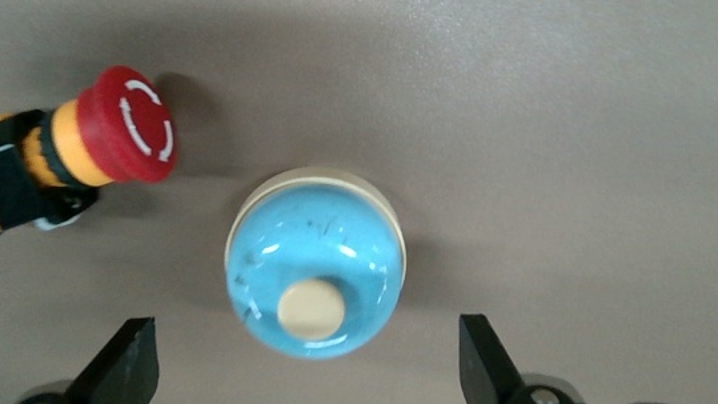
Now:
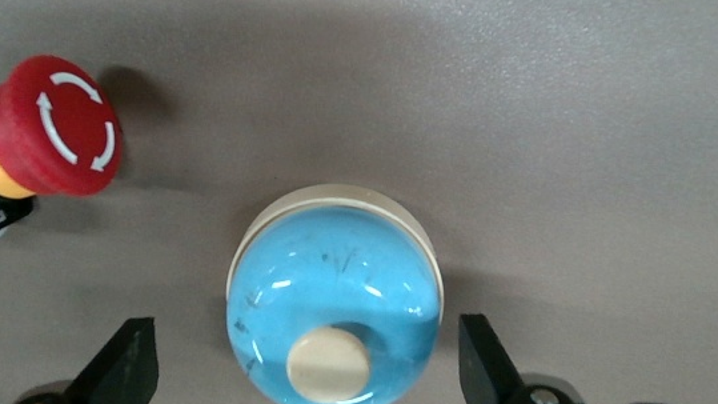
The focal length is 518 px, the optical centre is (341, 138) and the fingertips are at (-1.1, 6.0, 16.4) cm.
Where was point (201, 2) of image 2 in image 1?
[242, 18]
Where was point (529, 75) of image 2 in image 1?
[515, 74]
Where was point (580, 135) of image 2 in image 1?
[557, 122]
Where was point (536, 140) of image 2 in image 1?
[522, 127]
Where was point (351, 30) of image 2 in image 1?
[368, 39]
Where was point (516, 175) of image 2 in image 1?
[506, 156]
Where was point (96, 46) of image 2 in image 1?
[152, 56]
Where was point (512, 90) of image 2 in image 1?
[501, 86]
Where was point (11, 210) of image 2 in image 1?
[84, 197]
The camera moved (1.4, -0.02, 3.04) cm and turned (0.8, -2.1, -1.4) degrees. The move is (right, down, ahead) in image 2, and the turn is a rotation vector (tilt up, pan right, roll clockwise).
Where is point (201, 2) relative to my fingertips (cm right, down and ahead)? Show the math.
Same point in image 1: (242, 18)
Lens distortion: small
Without the rotation = (242, 18) rotated by (-0.8, 2.1, 1.4) degrees = (265, 24)
Shift in x = 265 − 201 = 64 px
Pixels from centre = 265 − 341 = -76 px
Depth = (focal length × move right − pixels from centre × move ahead) / shift = (518 × 1.4 − (-76) × 3.04) / 64 = (725.2 − (-231.04)) / 64 = 956.24 / 64 = 14.9 cm
Right of the camera = (x − centre x) × depth / focal length = (201 − 341) × 14.9 / 518 = -4.0 cm
Down from the camera = (y − centre y) × depth / focal length = (2 − 138) × 14.9 / 518 = -3.9 cm
From the fingertips = (right, down, depth) − fingertips = (-4.0, -3.9, 14.9) − (-1.1, 6.0, 16.4) = (-2.9, -9.9, -1.5) cm
Would the fingertips close on that exact spot? no
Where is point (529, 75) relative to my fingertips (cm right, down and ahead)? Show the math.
Same point in image 1: (515, 74)
Lens distortion: small
Without the rotation = (515, 74) rotated by (-0.8, 2.1, 1.4) degrees = (538, 85)
Shift in y = 85 − 75 = 10 px
Pixels from centre = 85 − 138 = -53 px
Depth = (focal length × move down − pixels from centre × move ahead) / shift = (518 × (-0.02) − (-53) × 3.04) / 10 = (-10.36 − (-161.12)) / 10 = 150.76 / 10 = 15.1 cm
Right of the camera = (x − centre x) × depth / focal length = (529 − 341) × 15.1 / 518 = 5.5 cm
Down from the camera = (y − centre y) × depth / focal length = (75 − 138) × 15.1 / 518 = -1.8 cm
From the fingertips = (right, down, depth) − fingertips = (5.5, -1.8, 15.1) − (-1.1, 6.0, 16.4) = (6.6, -7.8, -1.3) cm
Would the fingertips close on that exact spot? no
